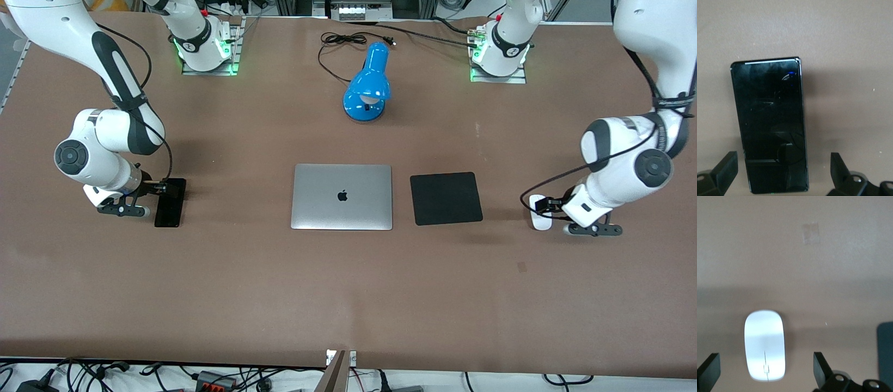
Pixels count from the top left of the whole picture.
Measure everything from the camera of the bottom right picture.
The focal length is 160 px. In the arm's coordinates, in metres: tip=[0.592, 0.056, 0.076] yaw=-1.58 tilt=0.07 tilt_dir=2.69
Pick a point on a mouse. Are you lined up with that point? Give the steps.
Mouse: at (765, 344)
Spot straight below the gripper: (771, 330)
Gap right in the picture ≈ -0.011 m
Gap up in the picture ≈ -0.022 m
Picture right, in the arm's axes = (cos(yaw), sin(yaw)) = (cos(-1.58), sin(-1.58)) = (-0.009, -1.000)
Picture up, in the arm's axes = (-sin(yaw), cos(yaw)) = (1.000, -0.009)
Move = gap right · picture right + gap up · picture up = -0.011 · (-0.009, -1.000) + (-0.022) · (1.000, -0.009) = (-0.022, 0.011) m
Goal = tip + move = (0.592, 0.056) + (-0.022, 0.011) = (0.570, 0.067) m
Length of the move = √((-0.022)² + 0.011²) = 0.025 m
Lined up (within 0.02 m)? 0.025 ≥ 0.02, so no
